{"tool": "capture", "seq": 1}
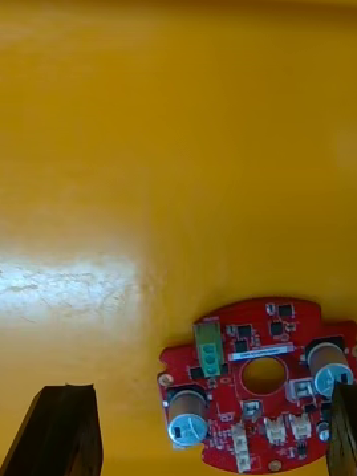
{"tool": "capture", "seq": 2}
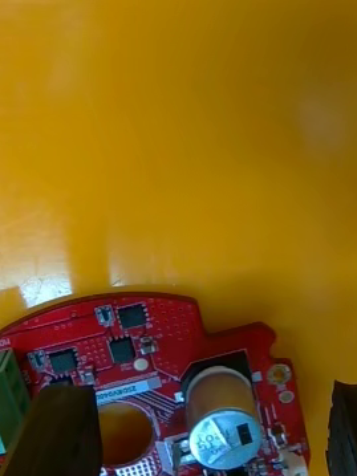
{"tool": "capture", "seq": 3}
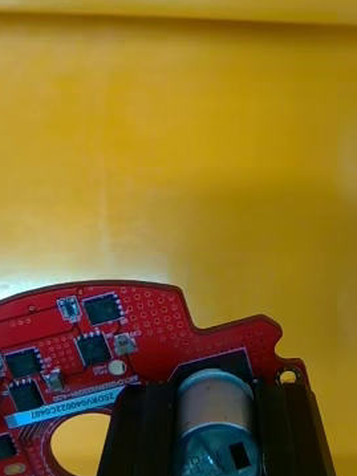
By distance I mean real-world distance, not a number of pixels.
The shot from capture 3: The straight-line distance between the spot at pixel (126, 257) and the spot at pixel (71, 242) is 24 millimeters.
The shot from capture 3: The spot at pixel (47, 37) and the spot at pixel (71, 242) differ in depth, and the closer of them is the spot at pixel (47, 37).
